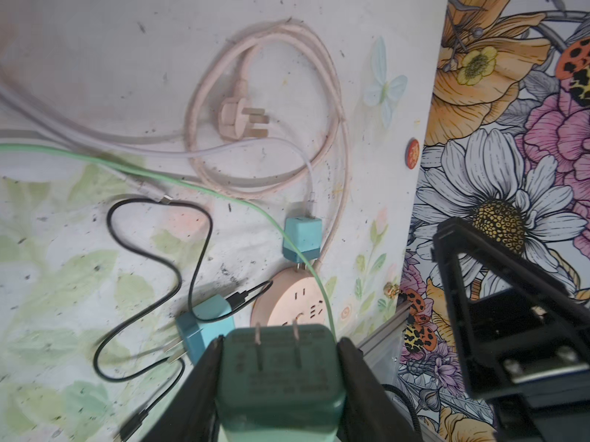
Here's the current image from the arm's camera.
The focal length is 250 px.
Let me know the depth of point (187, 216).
208 millimetres

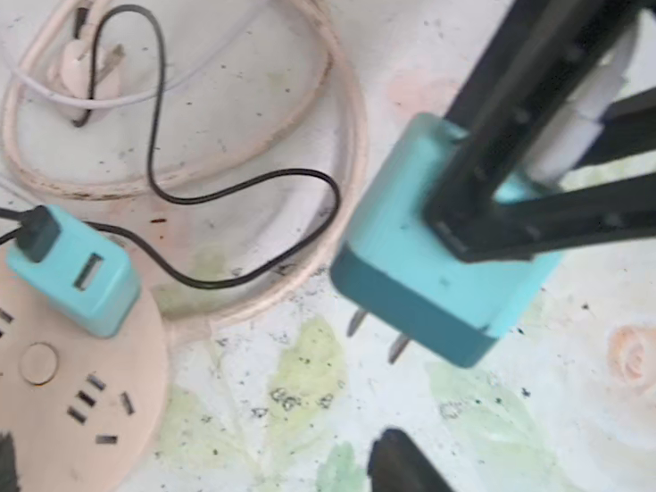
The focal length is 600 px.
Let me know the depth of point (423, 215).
146 millimetres

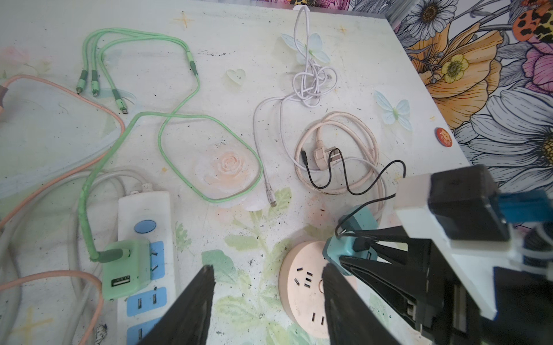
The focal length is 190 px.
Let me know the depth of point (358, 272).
203 millimetres

